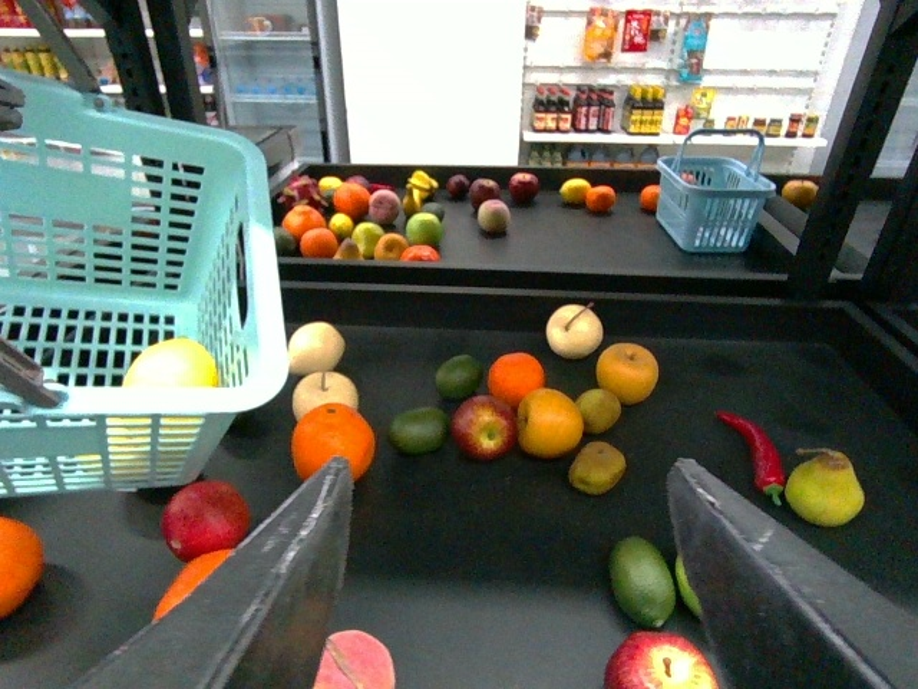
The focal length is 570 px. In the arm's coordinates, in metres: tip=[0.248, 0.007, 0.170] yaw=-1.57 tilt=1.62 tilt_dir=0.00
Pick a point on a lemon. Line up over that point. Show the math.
Lemon: pixel (172, 368)
Going straight down, the gripper lands: below the image
Offset right in the image ~ -0.229 m
Offset up in the image ~ 0.300 m
Image right, in the arm's axes = (cos(yaw), sin(yaw)) = (cos(-1.57), sin(-1.57)) = (0.001, -1.000)
Image up, in the arm's axes = (-sin(yaw), cos(yaw)) = (1.000, 0.001)
Move = offset right * image right + offset up * image up = -0.229 * (0.001, -1.000) + 0.300 * (1.000, 0.001) = (0.300, 0.229) m
New position = tip + move = (0.248, 0.007) + (0.300, 0.229) = (0.548, 0.236) m
Distance to move = sqrt(0.300**2 + 0.229**2) = 0.377 m
Lined up before moving (within 0.02 m)? 0.377 >= 0.02, so no
